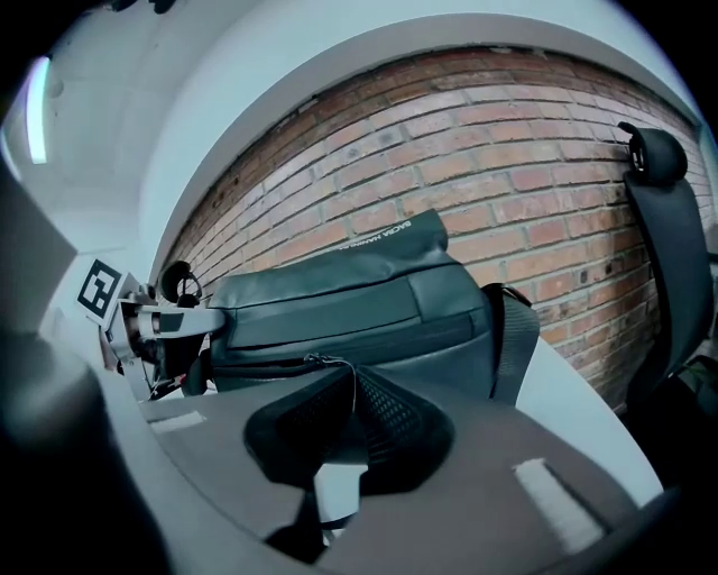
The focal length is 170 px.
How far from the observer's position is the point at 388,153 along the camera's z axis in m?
0.318

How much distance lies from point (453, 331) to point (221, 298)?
262mm

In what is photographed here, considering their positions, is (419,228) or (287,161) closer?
(419,228)

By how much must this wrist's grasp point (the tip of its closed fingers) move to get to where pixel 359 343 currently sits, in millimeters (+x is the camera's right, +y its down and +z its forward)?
(8, -8, 20)

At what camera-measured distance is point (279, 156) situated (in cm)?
41.4

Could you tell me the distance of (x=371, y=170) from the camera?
0.339 meters

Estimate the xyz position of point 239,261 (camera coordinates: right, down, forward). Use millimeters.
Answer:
(-444, -88, 552)

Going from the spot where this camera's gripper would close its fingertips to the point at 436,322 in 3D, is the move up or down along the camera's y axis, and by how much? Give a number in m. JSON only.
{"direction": "up", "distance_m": 0.026}

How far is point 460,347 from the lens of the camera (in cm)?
10.6

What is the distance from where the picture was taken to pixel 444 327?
0.362 ft

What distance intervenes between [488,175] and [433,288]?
1.104 feet

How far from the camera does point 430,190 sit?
1.009 ft

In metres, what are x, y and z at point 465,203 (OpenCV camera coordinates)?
(0.214, -0.163, 0.288)

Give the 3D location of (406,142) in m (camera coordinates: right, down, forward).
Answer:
(0.106, -0.314, 0.300)

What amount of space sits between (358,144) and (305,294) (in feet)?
1.284

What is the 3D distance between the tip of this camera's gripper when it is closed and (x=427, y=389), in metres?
0.053

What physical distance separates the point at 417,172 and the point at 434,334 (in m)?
0.343

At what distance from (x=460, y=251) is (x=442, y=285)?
251 millimetres

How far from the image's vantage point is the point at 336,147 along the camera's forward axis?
355 millimetres

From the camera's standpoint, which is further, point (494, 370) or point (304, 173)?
point (304, 173)

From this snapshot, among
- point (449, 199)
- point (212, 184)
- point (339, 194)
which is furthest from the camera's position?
point (212, 184)

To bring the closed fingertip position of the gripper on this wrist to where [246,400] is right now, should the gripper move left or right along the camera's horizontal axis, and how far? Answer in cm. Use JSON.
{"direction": "left", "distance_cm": 4.2}

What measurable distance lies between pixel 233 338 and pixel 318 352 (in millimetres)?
107

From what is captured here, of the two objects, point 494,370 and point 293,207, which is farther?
point 293,207

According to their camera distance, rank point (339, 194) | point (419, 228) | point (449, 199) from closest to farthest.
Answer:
point (419, 228), point (449, 199), point (339, 194)

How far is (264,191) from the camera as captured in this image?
456 millimetres

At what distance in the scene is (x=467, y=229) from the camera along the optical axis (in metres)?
0.297
